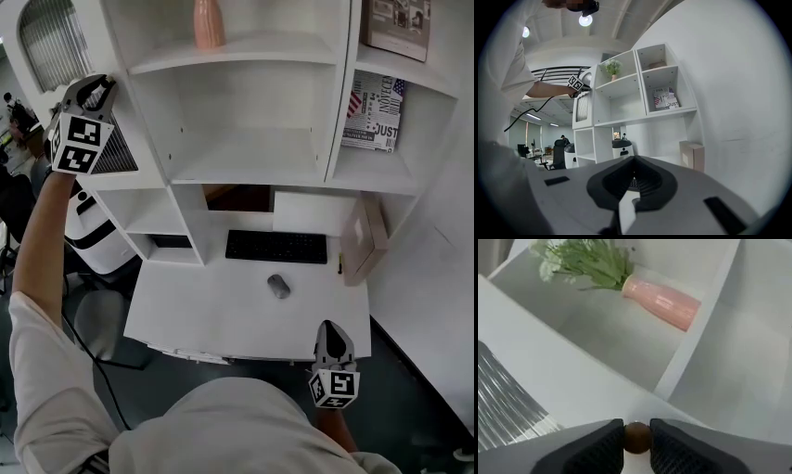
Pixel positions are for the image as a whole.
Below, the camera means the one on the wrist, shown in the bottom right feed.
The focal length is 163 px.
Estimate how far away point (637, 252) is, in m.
0.498
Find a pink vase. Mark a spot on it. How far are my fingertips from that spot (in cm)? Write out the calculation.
Where the fingertips would meet: at (645, 414), depth ≈ 11.0 cm
Pink vase: at (659, 302), depth ≈ 25.4 cm
Ahead = object depth - fingertip depth = 25.4 - 11.0 = 14.4 cm
Right of the fingertips ≈ 3.3 cm
Down from the fingertips ≈ -11.1 cm
Straight-line distance = √(ahead² + right² + down²) = √(14.4² + 3.3² + (-11.1)²) = 18.5 cm
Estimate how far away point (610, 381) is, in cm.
13.8
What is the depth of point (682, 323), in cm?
23.9
